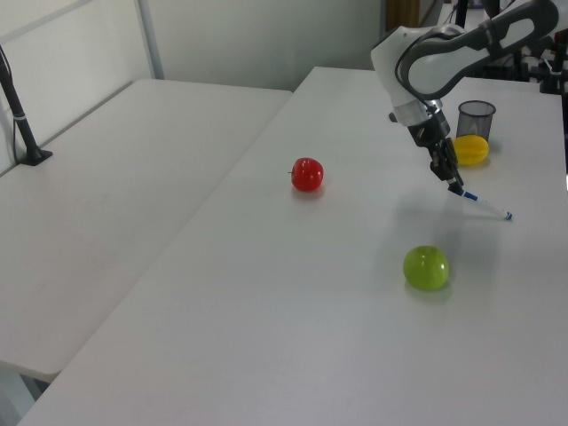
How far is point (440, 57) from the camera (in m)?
0.904
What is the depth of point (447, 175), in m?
1.099
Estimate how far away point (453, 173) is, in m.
1.121
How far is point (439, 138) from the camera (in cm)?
108.2
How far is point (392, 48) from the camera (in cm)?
101.8
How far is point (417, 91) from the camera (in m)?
0.947
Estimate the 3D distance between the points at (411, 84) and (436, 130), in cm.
16.6
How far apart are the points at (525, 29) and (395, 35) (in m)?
0.244
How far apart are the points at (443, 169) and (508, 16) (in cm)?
32.3
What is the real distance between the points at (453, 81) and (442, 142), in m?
0.219
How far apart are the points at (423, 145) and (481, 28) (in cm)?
28.0
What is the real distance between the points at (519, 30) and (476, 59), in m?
0.076
